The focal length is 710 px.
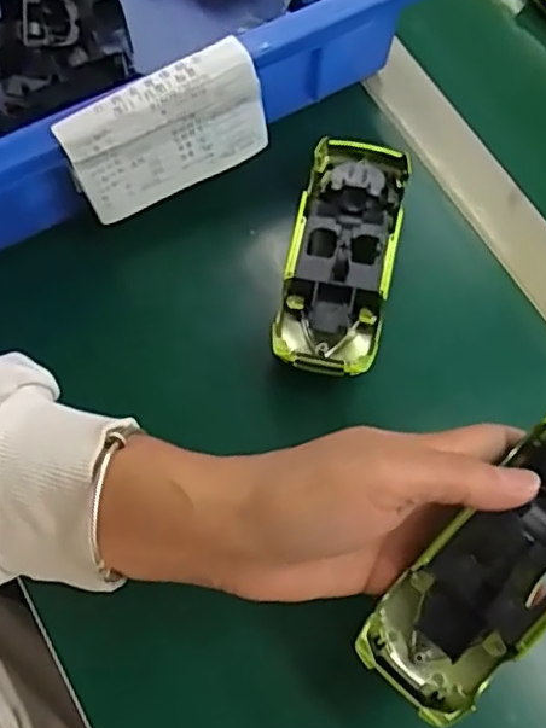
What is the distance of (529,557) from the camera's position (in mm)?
266

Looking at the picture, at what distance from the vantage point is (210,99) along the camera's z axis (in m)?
0.359

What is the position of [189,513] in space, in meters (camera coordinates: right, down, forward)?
(-0.030, 0.055, 0.256)

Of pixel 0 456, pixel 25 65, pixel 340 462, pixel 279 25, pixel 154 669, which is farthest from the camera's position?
pixel 25 65

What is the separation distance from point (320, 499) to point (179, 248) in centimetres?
23.7

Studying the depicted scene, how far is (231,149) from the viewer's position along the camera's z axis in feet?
1.277

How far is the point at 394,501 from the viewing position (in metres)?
0.246

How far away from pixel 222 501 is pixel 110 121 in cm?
19.5

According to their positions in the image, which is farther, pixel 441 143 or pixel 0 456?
pixel 441 143

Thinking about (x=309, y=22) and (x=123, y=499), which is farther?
(x=309, y=22)

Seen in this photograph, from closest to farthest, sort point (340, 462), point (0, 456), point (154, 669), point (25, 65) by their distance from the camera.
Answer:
point (340, 462) < point (0, 456) < point (154, 669) < point (25, 65)

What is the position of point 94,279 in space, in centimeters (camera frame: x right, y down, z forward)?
(-10.3, -4.8, 42.6)

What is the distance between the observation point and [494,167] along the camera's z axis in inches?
16.96

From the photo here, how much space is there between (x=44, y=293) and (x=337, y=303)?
0.571 ft

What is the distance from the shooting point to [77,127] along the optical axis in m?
0.339

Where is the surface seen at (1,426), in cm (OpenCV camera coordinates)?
(-10.3, 2.5, 27.7)

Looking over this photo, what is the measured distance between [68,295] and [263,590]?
9.02 inches

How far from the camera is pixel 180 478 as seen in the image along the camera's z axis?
0.263 metres

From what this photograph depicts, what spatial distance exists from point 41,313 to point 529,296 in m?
0.280

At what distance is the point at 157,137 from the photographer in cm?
36.4

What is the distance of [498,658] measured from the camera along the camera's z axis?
0.900 feet

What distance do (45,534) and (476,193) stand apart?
0.308 meters

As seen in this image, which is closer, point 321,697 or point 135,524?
point 135,524
